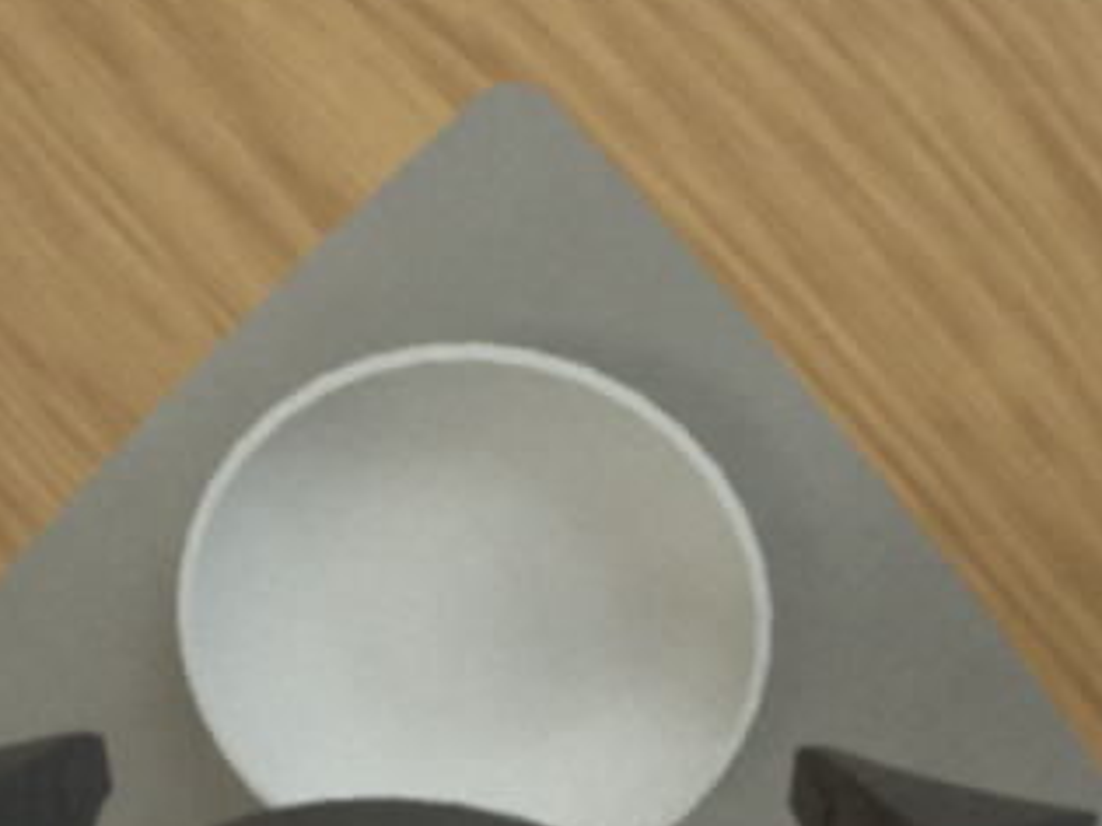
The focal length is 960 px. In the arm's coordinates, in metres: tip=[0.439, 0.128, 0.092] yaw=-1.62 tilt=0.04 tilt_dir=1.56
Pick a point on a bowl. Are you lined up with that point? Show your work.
Bowl: at (477, 596)
Going straight down, the gripper lands at: (478, 608)
Gap right in the picture ≈ 0.000 m
Gap up in the picture ≈ 0.003 m
Picture right, in the arm's axes = (cos(yaw), sin(yaw)) = (cos(-1.62), sin(-1.62)) = (-0.049, -0.999)
Picture up, in the arm's axes = (-sin(yaw), cos(yaw)) = (0.999, -0.049)
Move = gap right * picture right + gap up * picture up = 0.000 * (-0.049, -0.999) + 0.003 * (0.999, -0.049) = (0.003, 0.000) m
Goal = tip + move = (0.439, 0.128) + (0.003, 0.000) = (0.442, 0.128) m
Length of the move = sqrt(0.003^2 + 0.000^2) = 0.003 m
Lined up (within 0.02 m)? 0.003 < 0.02, so yes
